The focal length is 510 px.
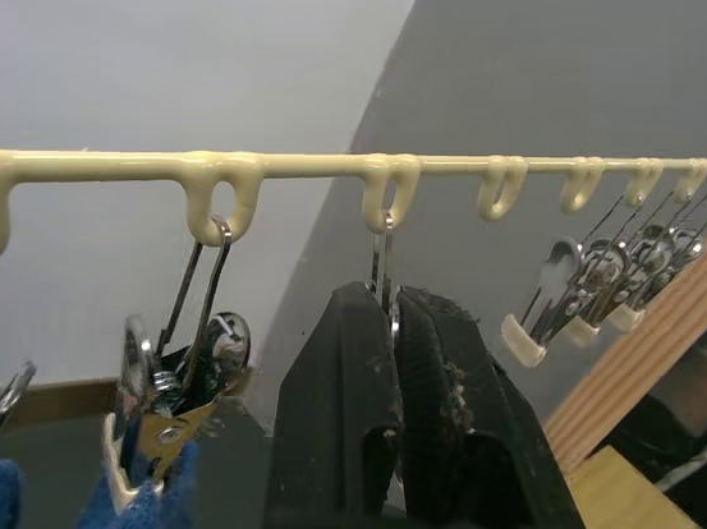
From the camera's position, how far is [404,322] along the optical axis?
8.8cm

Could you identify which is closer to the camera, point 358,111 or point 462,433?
point 462,433

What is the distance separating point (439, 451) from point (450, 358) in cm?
1.4

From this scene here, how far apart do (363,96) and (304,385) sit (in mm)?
978

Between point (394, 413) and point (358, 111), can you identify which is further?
point (358, 111)

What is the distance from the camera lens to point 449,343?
0.251 feet

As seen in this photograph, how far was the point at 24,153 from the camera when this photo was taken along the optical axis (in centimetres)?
8.7

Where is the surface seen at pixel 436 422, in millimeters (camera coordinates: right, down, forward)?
(11, 22, 69)

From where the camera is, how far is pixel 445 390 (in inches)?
2.73

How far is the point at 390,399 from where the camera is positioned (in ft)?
0.216

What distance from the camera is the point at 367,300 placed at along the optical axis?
85mm

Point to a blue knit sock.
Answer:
[128, 528]

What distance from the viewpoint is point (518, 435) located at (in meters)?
0.066

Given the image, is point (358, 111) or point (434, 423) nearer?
point (434, 423)

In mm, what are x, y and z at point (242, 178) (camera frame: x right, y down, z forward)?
(-24, -18, 107)

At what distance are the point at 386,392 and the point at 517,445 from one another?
0.018 meters

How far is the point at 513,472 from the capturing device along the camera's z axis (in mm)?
62

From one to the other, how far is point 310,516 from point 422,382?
2.8 centimetres
